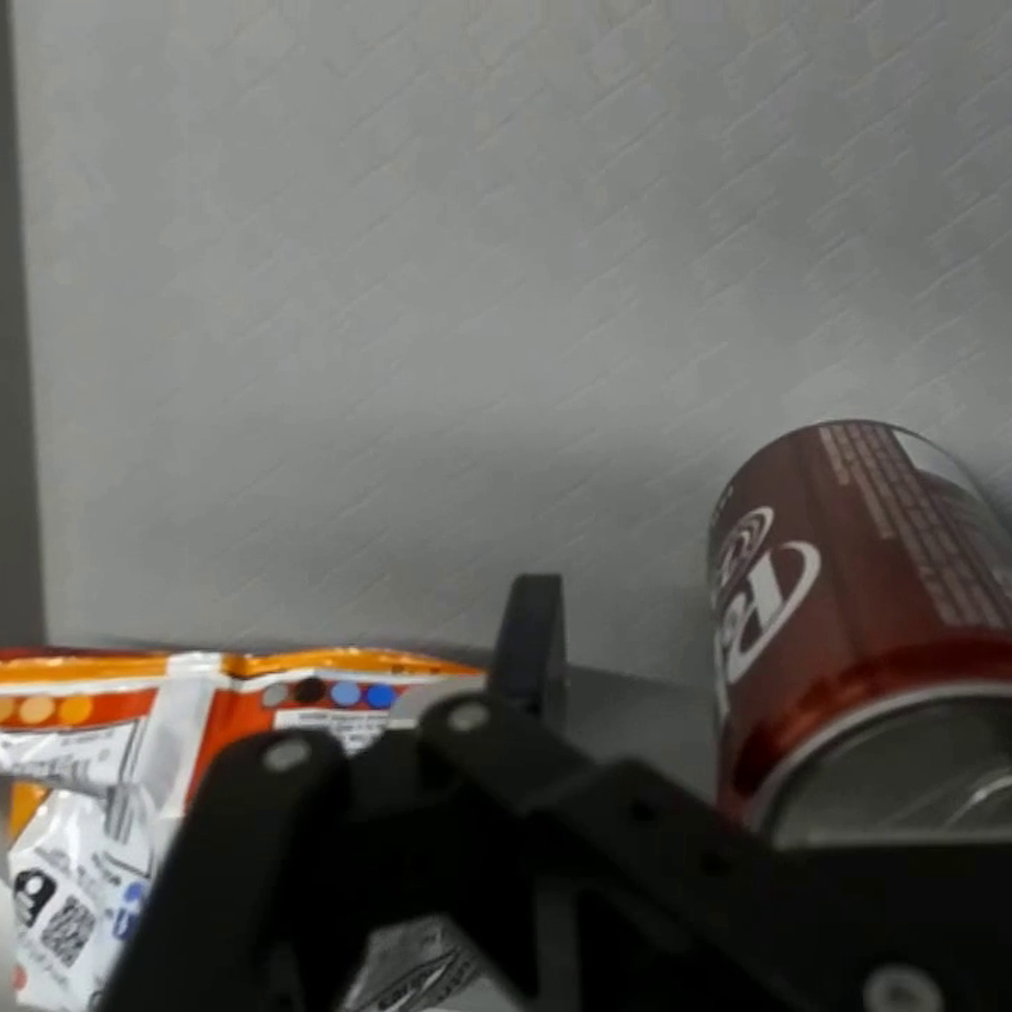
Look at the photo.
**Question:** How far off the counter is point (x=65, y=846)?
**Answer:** 4.3 centimetres

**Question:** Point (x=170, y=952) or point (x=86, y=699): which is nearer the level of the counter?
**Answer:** point (x=86, y=699)

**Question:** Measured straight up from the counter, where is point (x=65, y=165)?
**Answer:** 0.0 centimetres

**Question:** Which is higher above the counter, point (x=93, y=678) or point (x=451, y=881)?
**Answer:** point (x=451, y=881)

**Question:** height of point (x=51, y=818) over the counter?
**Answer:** 4.1 centimetres

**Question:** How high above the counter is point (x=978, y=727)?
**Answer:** 10.6 centimetres

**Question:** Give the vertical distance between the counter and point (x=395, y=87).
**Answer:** 0.0 centimetres

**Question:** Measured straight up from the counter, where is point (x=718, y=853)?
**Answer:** 13.9 centimetres

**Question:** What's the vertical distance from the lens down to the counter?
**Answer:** 20.7 centimetres

